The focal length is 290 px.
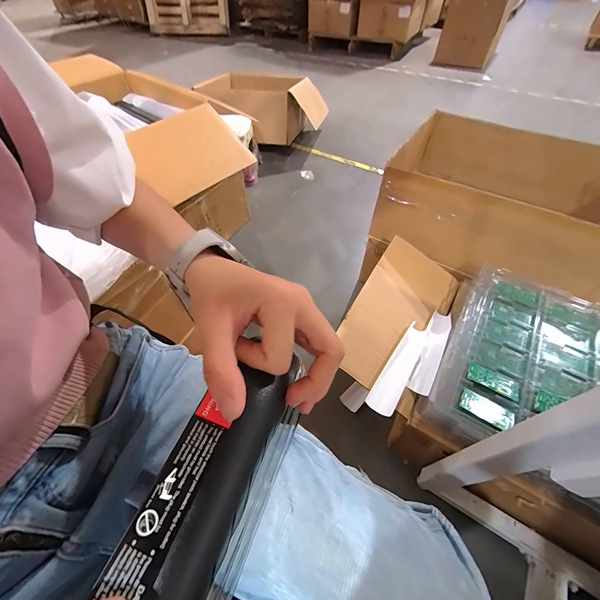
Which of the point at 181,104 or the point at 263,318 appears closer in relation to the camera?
the point at 263,318

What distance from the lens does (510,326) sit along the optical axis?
66.3 cm

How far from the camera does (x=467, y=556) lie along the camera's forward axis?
28.3 cm

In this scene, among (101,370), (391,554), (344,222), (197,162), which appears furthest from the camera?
(344,222)

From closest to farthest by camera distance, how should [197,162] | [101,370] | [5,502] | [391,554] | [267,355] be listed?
[267,355] → [5,502] → [391,554] → [101,370] → [197,162]

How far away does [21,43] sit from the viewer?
17.4 centimetres

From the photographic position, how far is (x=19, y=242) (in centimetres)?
19.4

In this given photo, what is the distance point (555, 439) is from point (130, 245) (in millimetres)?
512

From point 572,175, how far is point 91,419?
1339 mm

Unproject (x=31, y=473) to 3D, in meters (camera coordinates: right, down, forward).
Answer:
(-0.202, 0.130, 0.215)

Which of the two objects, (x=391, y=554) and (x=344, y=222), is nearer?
(x=391, y=554)

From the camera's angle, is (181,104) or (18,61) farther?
(181,104)

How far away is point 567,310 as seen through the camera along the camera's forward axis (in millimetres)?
688

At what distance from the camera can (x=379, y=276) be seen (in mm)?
783

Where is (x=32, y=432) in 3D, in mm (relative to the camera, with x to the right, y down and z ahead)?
(-200, 99, 214)

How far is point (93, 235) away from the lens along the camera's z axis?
12.25 inches

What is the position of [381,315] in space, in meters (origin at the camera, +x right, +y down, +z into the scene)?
(0.208, 0.040, 0.726)

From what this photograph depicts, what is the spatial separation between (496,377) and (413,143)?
97.4 cm

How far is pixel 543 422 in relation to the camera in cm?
33.9

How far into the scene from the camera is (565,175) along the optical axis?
0.922 meters

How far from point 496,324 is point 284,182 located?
1362mm

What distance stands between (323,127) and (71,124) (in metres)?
2.296

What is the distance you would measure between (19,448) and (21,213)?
167 mm
